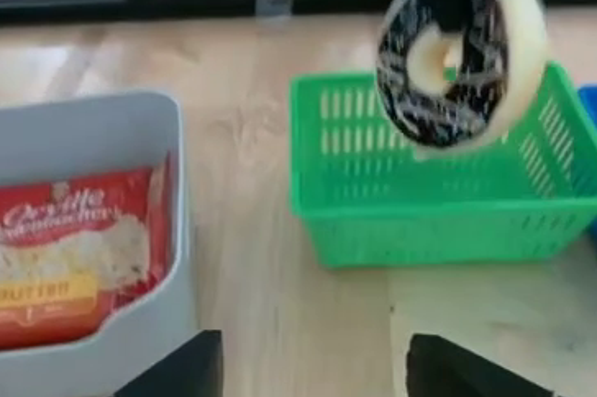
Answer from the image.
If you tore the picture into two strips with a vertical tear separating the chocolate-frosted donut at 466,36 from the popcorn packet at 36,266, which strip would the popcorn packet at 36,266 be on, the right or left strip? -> Left.
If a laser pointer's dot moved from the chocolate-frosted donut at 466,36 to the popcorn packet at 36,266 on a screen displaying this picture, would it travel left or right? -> Left.
